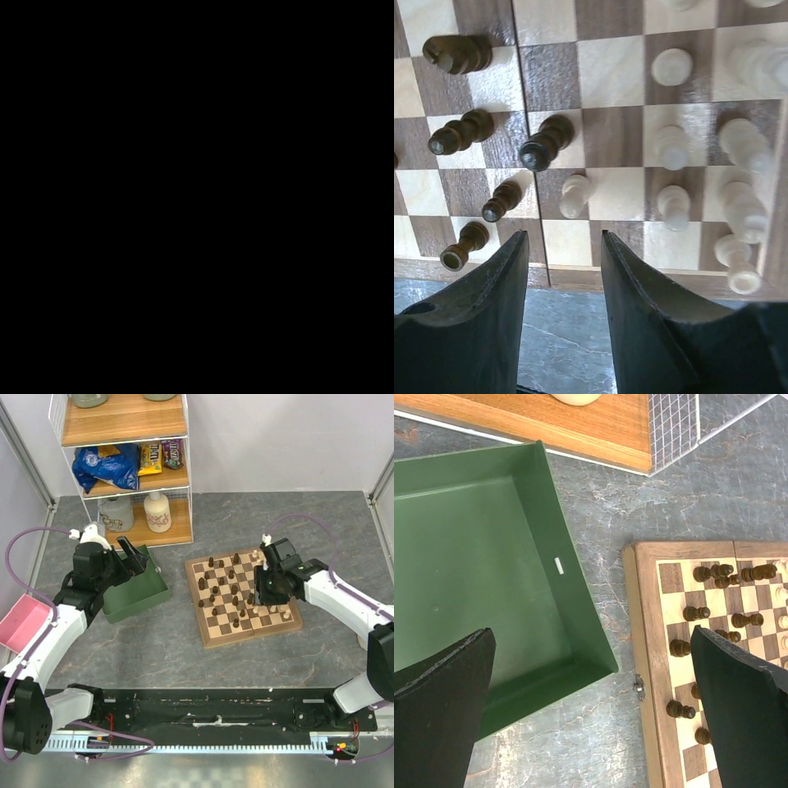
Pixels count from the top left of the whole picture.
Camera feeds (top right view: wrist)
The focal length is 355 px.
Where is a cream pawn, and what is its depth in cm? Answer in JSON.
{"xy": [575, 196], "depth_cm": 17.8}
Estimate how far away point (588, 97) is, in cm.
17.0
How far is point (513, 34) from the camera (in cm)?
16.5
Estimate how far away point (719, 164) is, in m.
0.17
